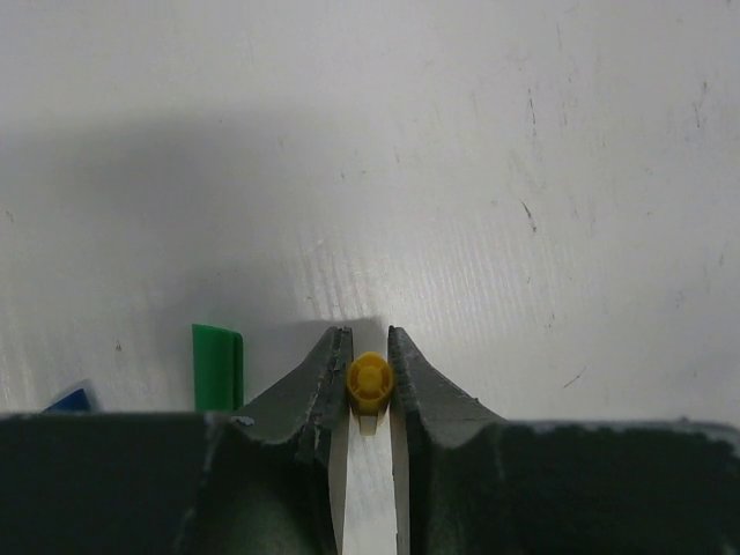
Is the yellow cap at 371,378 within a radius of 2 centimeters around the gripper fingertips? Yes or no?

no

